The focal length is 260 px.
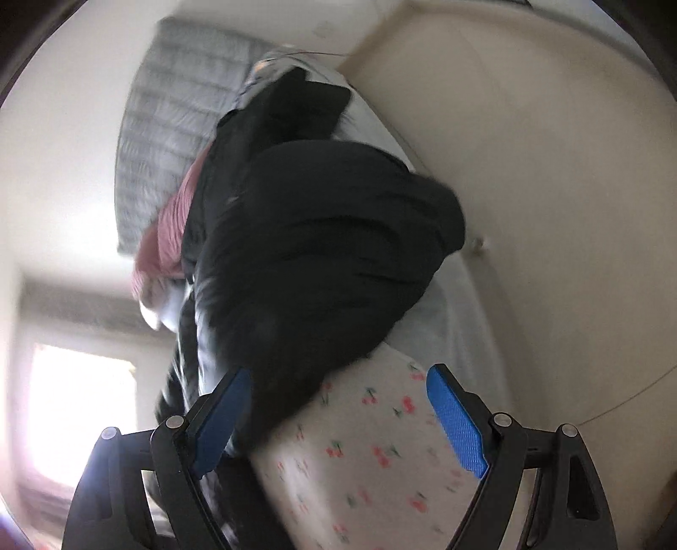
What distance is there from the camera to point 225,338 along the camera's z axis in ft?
0.57

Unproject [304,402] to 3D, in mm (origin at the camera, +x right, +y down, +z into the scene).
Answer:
(-24, 73, 166)

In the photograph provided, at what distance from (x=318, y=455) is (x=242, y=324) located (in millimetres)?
103

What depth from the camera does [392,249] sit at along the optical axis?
18.4 cm

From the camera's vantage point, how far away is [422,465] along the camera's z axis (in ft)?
0.49

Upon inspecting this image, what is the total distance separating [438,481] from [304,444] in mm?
104

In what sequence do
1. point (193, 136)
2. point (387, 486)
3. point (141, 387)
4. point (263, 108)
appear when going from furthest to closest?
point (141, 387) → point (193, 136) → point (263, 108) → point (387, 486)

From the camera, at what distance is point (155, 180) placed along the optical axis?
42.81 inches

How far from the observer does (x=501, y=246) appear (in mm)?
423

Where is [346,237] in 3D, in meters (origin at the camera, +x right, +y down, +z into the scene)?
(0.004, -0.040, 0.181)

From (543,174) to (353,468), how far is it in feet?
1.84

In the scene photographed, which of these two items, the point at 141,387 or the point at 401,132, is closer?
the point at 401,132

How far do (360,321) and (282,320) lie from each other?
5.3 centimetres

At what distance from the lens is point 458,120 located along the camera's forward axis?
510mm

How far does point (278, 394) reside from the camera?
6.39 inches

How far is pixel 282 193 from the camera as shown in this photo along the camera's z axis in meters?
0.18

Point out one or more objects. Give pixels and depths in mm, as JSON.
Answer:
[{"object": "beige floor", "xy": [550, 190], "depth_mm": 344}, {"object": "jacket", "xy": [330, 253], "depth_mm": 181}]

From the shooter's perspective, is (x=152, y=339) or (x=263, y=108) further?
(x=152, y=339)
